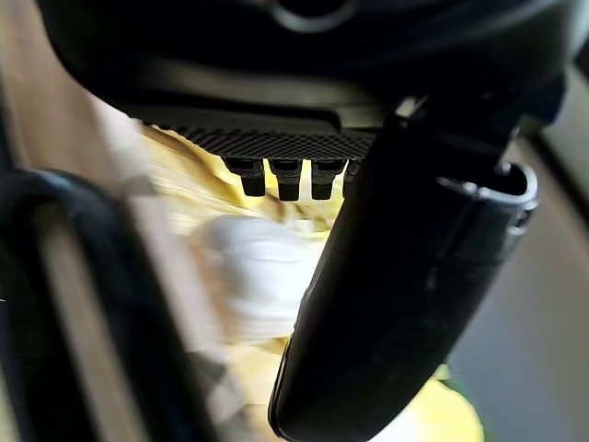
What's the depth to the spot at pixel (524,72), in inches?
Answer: The depth is 1.7 in.
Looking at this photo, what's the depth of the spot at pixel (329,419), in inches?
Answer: Depth: 2.4 in.
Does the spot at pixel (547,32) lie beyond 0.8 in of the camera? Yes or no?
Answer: Yes.
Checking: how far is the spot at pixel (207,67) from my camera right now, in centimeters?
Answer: The depth is 4.4 cm.
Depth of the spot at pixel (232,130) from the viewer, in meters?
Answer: Depth: 0.068 m.
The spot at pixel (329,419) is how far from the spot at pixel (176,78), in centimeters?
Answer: Around 7.1 cm, point to point.
